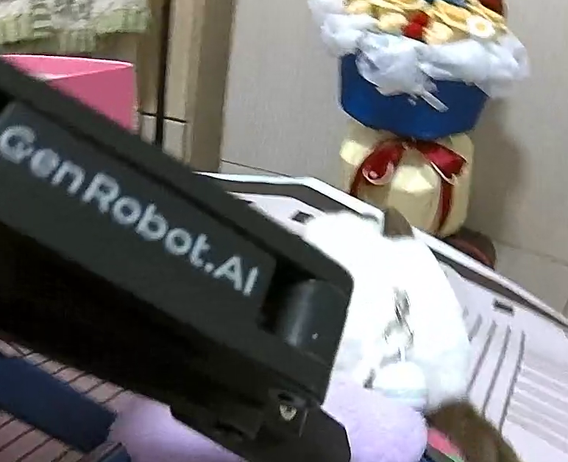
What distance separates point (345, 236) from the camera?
202mm

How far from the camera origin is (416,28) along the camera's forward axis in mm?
598

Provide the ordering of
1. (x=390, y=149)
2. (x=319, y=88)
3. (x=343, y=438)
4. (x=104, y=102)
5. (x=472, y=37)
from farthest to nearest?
(x=319, y=88)
(x=390, y=149)
(x=472, y=37)
(x=104, y=102)
(x=343, y=438)

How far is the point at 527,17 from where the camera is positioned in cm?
75.1

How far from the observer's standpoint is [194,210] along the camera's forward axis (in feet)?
0.21

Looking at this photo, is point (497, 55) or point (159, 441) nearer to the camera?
point (159, 441)

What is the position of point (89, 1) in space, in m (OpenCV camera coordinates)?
(-0.395, -0.498, 1.038)

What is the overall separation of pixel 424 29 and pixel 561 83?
0.31 meters

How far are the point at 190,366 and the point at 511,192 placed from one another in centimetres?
86.6

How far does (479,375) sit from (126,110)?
22.5cm

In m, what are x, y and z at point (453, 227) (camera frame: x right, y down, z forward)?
(0.240, -0.010, 0.761)

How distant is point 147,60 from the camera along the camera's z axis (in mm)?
1222

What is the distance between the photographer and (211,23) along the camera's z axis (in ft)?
3.66

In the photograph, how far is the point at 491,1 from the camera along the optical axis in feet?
2.16

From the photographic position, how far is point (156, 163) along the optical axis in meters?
0.06

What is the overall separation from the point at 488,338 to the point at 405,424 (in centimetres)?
19.2

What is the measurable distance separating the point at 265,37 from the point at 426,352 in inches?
34.75

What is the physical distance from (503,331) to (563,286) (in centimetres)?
62.1

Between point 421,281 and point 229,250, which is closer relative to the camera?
point 229,250

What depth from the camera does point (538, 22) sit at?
745 mm

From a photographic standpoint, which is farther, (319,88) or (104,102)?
(319,88)

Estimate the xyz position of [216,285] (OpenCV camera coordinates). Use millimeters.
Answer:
(-8, 6, 64)

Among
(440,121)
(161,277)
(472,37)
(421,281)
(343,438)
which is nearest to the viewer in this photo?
(161,277)
